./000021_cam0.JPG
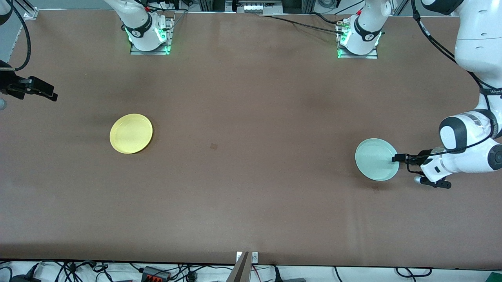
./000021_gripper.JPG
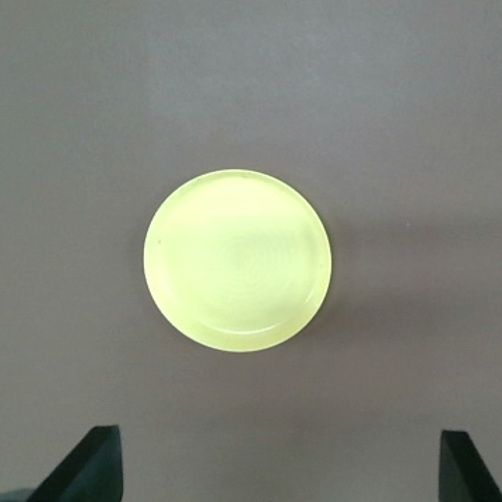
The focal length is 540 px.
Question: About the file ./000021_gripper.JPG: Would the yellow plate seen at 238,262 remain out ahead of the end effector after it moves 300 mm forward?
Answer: yep

